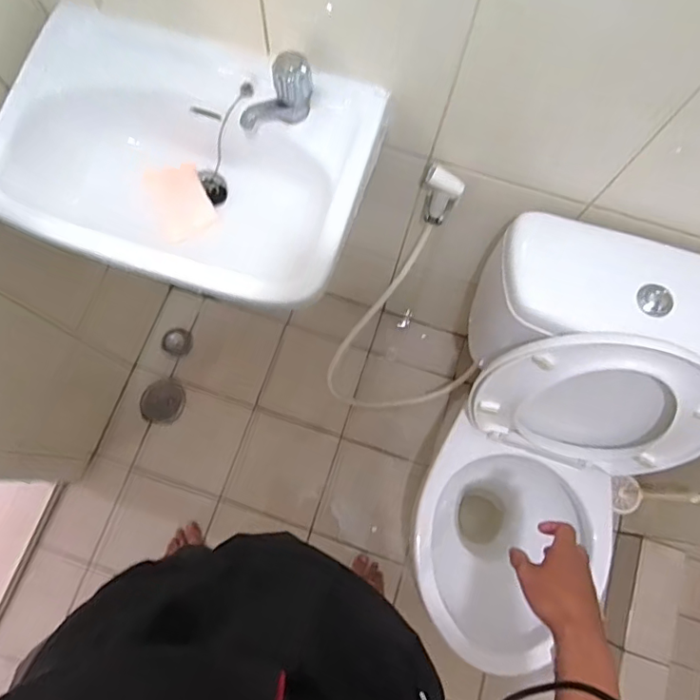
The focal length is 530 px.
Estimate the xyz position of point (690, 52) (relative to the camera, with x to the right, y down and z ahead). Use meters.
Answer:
(0.343, -0.300, 0.535)

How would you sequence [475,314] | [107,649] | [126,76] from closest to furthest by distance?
[107,649], [126,76], [475,314]

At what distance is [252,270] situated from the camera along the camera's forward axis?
0.874 meters

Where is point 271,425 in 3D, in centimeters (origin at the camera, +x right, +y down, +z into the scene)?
(-21.0, 19.9, 142.3)

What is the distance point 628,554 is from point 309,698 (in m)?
1.223

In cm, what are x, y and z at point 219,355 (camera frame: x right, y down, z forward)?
(-36.3, 1.3, 146.7)

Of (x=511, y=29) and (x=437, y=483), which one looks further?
(x=437, y=483)

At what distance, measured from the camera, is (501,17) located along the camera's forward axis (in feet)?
1.831

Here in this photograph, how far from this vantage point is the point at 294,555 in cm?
36.9

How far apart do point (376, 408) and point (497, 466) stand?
344mm

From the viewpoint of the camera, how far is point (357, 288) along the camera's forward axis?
54.72 inches

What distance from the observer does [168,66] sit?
70.3 centimetres

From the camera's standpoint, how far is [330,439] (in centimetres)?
143.0

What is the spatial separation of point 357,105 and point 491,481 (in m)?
0.909

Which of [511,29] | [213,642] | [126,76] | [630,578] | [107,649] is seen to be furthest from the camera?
[630,578]

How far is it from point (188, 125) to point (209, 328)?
790mm

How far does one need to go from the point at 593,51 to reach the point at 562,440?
0.689 metres

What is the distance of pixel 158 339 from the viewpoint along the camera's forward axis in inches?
58.88

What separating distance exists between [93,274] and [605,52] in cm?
97.9

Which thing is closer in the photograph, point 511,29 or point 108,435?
point 511,29

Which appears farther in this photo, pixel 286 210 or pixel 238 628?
pixel 286 210

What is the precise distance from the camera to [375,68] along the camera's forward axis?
0.659m

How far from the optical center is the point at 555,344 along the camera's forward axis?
2.478 feet
